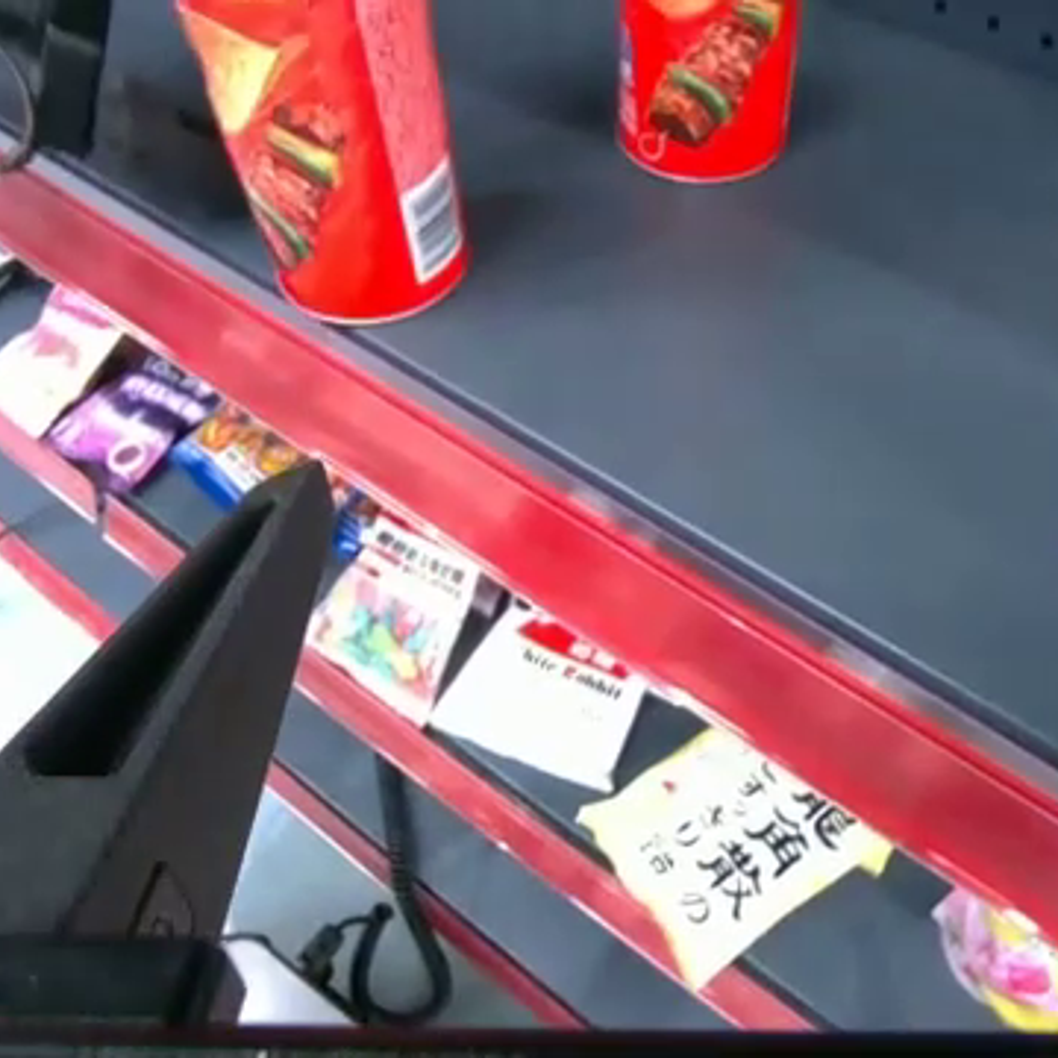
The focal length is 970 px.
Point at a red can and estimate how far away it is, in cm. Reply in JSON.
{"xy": [315, 63], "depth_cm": 23.5}
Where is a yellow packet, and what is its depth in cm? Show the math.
Position in the image: (727, 841)
Edge pixels: (680, 749), (786, 915)
Size in the image = √((786 - 680)² + (915 - 749)²) = 197 px
Real size ≈ 12.0 cm
Distance from the camera = focal length × real size / size in the image = 970 × 12.0 / 197 = 59.1 cm
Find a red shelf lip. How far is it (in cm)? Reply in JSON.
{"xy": [983, 812], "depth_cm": 22.9}
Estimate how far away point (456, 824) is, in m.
1.034
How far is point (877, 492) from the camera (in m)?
0.272
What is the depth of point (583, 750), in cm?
65.2
